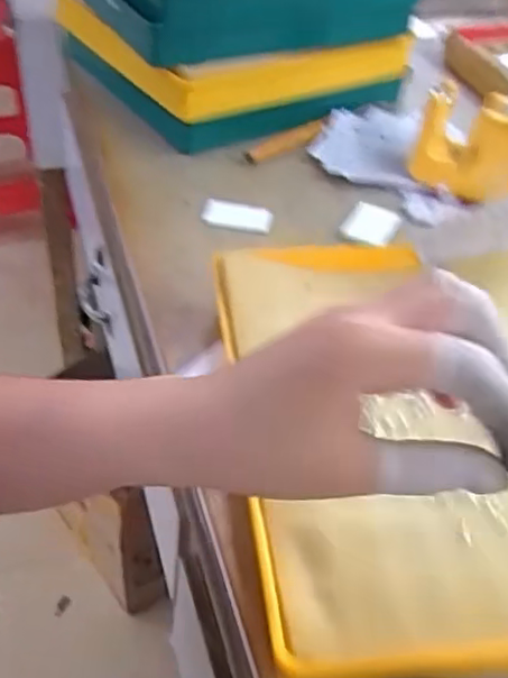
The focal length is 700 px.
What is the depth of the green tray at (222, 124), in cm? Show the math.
Endpoints: (63, 51), (400, 92)
Actual size ≈ 35.0 cm
Apparent size = sqrt((400 - 63)^2 + (92 - 51)^2) = 339 px
Distance = focal length * actual size / apparent size = 700 * 35.0 / 339 = 72.3 cm
